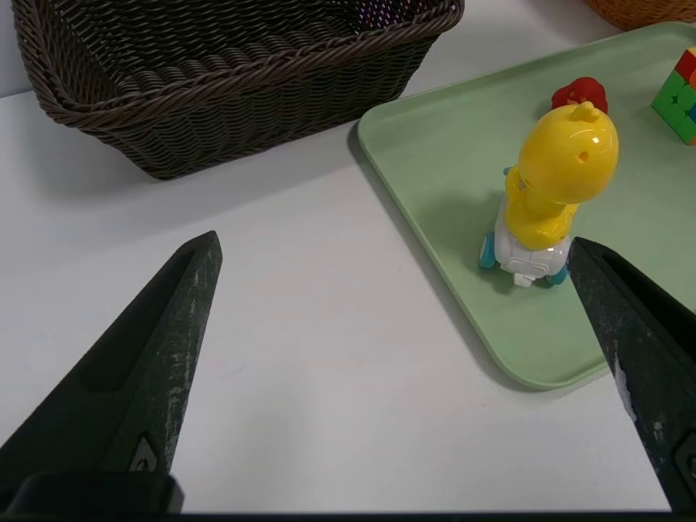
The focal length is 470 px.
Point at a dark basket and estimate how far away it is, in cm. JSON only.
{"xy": [198, 80], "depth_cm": 28.4}
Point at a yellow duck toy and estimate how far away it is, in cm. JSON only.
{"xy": [558, 176], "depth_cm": 24.6}
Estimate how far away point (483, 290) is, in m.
0.318
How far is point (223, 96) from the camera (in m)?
0.295
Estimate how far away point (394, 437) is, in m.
0.270
